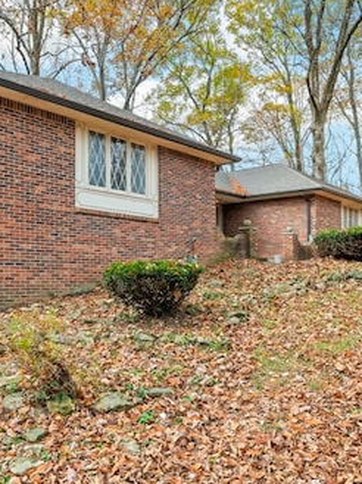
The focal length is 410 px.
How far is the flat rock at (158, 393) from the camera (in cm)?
421.3
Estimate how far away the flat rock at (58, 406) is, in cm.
387.3
